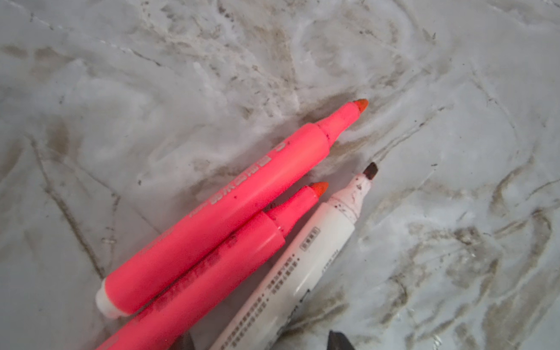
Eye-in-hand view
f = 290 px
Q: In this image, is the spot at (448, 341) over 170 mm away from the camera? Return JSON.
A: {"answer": false}
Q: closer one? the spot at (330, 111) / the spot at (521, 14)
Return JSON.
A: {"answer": "spot at (330, 111)"}
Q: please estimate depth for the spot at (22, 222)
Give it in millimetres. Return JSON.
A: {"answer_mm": 103}
